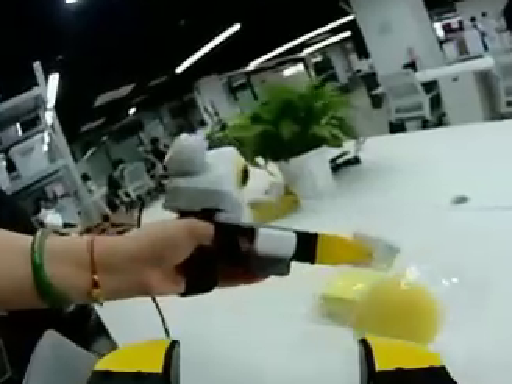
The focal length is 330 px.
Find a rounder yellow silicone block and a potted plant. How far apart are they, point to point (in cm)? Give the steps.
Rounder yellow silicone block: at (398, 308), depth: about 25.1 cm
Potted plant: at (291, 131), depth: about 80.3 cm
Gap across the image: about 26.0 cm
Depth gap = 80.3 - 25.1 = 55.2 cm
Straight-line distance = sqrt(gap across the image^2 + depth gap^2) = sqrt(26.0^2 + 55.2^2) = 61.0 cm
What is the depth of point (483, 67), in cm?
255.8
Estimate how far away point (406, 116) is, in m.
3.372
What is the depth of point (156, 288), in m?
0.263
